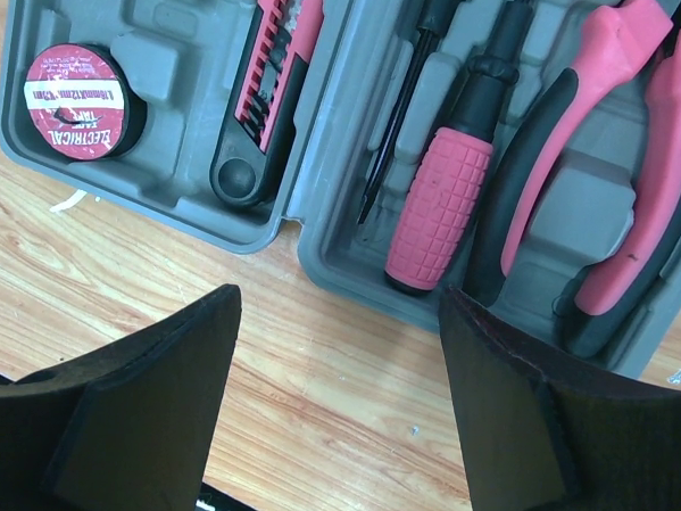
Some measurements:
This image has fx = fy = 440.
Of two statements, 'the pink ribbed handle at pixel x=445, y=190 is left of the centre' and 'the pink ribbed handle is right of the centre', which is true, the second or the first?
A. the first
B. the second
B

Should the camera pan right to bring the grey plastic tool case at pixel x=172, y=25 to the centre of the shot?
A. yes
B. no
B

